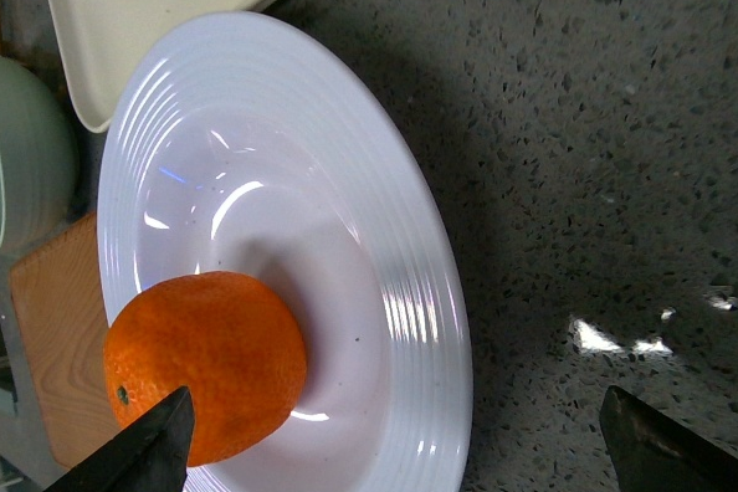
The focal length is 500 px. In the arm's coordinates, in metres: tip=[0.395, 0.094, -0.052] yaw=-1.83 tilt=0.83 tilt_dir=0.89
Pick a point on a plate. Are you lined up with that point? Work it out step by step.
Plate: pixel (426, 296)
Where the gripper would land if it went straight down: (466, 361)
Gap right in the image ≈ -0.013 m
Gap up in the image ≈ 0.014 m
Image right, in the arm's axes = (cos(yaw), sin(yaw)) = (cos(-1.83), sin(-1.83)) = (-0.256, -0.967)
Image up, in the arm's axes = (-sin(yaw), cos(yaw)) = (0.967, -0.256)
Move = gap right × image right + gap up × image up = -0.013 × (-0.256, -0.967) + 0.014 × (0.967, -0.256) = (0.017, 0.009) m
Target = tip + move = (0.395, 0.094) + (0.017, 0.009) = (0.412, 0.103) m
Length of the move = √(0.017² + 0.009²) = 0.019 m
Lined up (within 0.02 m)? 0.019 < 0.02, so yes
